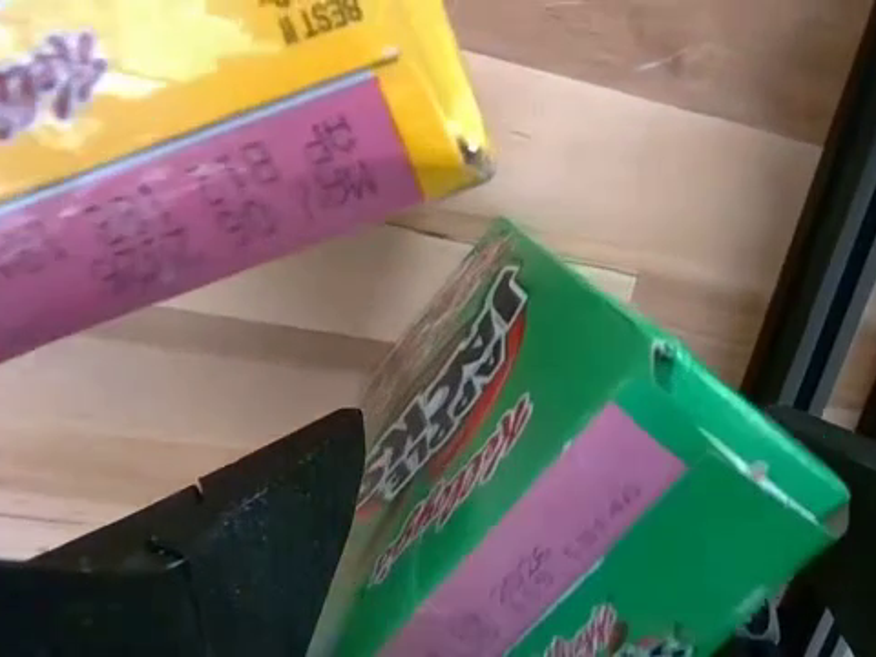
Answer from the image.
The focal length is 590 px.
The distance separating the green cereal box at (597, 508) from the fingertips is 4 centimetres.
